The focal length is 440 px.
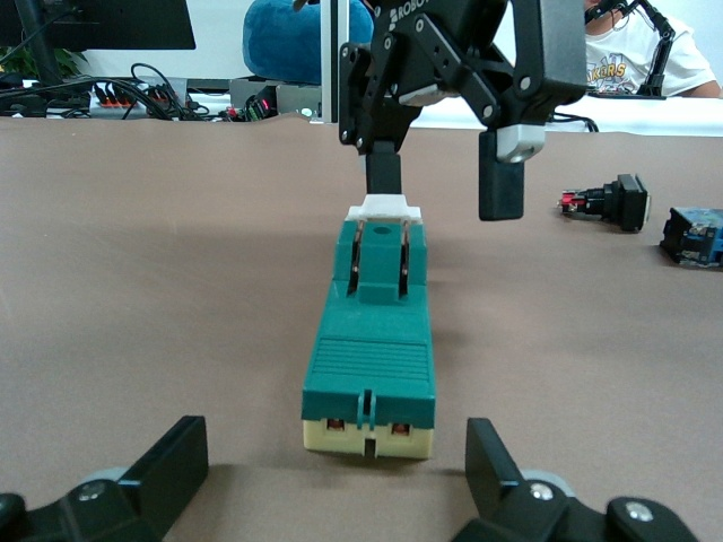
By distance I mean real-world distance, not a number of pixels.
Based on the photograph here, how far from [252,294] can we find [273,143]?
0.388m

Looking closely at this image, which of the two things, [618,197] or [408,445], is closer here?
[408,445]

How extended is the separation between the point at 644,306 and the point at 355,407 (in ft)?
0.638

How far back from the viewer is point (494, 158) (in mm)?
196

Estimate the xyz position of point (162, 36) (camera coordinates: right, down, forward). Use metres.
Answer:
(-0.428, -0.505, 0.915)

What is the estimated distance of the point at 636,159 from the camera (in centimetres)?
56.3

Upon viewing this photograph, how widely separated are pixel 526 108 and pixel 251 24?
0.795 meters

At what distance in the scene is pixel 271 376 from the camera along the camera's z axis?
189 millimetres

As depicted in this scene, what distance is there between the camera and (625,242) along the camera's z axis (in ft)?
1.071

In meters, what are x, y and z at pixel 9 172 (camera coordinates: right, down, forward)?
(-0.365, -0.107, 0.446)

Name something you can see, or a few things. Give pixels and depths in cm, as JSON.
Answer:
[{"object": "load switch", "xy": [372, 340], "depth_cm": 16.4}]

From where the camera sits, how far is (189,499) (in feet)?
0.441

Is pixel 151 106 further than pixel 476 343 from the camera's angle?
Yes

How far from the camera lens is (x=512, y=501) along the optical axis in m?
0.102

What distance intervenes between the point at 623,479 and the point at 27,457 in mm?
204

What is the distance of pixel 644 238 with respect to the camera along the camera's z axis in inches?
13.14

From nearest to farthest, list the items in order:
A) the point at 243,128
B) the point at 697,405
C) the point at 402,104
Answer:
the point at 697,405 < the point at 402,104 < the point at 243,128

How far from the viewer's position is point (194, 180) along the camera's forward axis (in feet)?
1.435
